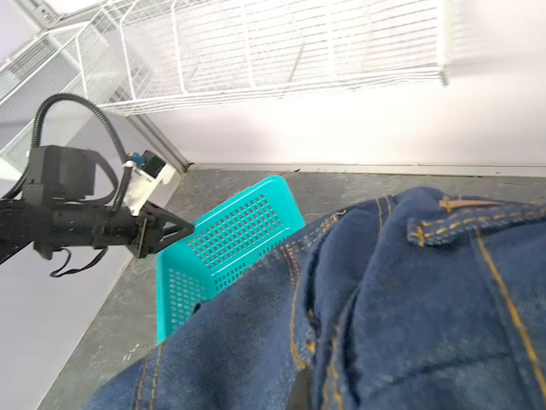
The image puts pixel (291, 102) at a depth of 25 inches.
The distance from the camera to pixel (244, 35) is 21 inches.
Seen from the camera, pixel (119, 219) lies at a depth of 19 inches.
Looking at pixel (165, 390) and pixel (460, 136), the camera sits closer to pixel (165, 390).
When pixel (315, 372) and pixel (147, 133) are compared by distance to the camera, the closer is pixel (315, 372).
